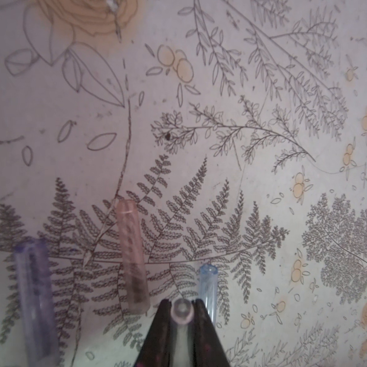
The span of the pink cap located at (131, 253) along its longest direction is 53 millimeters.
The blue cap located at (208, 286) appears at a camera distance of 112 millimeters.
